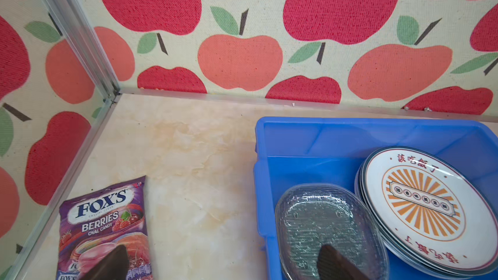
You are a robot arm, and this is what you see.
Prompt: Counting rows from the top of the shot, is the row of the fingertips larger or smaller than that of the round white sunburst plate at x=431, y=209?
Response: The row number is larger for the fingertips.

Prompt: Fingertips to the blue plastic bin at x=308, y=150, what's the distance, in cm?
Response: From the fingertips, the distance to the blue plastic bin comes to 31.1 cm.

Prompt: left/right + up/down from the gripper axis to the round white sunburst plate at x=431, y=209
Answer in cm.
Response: To center the round white sunburst plate at x=431, y=209 on the tool axis, the gripper moves 31.6 cm to the right and 13.1 cm down.

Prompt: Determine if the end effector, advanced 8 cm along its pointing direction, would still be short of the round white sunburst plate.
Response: yes

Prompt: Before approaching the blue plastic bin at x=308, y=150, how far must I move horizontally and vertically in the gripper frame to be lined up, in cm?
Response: To line the gripper up with the blue plastic bin at x=308, y=150 in its own frame, it should move 16.0 cm to the right and 8.8 cm down.

